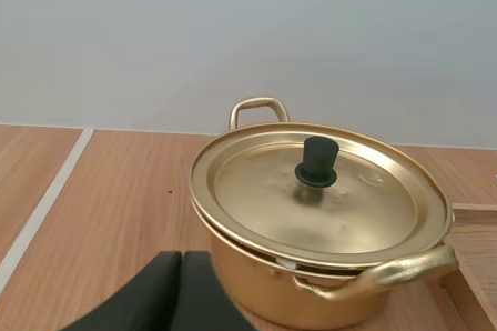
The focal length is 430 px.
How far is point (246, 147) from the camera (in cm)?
33.3
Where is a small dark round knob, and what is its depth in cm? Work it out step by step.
Position in the image: (316, 173)
Endpoints: (315, 187), (319, 136)
Apparent size = √((319 − 315)² + (187 − 136)²) = 51 px
True size ≈ 3.3 cm
Distance = focal length × true size ÷ apparent size = 430 × 3.3 ÷ 51 = 27.8 cm
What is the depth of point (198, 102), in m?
0.477
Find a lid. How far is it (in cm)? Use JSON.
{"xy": [336, 199], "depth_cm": 26.9}
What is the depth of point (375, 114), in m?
0.484
